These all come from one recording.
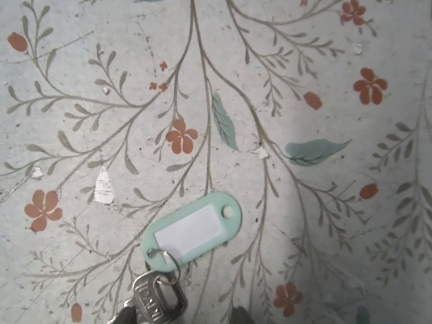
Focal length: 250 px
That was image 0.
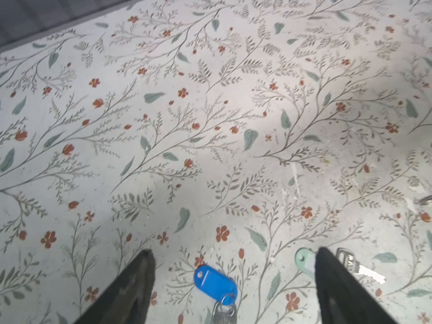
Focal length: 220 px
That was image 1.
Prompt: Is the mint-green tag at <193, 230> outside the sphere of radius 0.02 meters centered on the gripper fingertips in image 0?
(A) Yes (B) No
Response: (A)

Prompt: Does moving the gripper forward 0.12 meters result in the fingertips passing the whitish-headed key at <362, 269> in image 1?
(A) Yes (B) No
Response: (A)

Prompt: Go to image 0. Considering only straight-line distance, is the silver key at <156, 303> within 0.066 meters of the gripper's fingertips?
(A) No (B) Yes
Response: (B)

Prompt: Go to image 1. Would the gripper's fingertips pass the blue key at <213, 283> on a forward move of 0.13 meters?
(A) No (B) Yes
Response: (B)

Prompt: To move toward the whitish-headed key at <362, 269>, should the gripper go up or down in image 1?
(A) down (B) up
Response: (A)

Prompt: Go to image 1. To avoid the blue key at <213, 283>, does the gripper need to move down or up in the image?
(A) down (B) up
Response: (B)

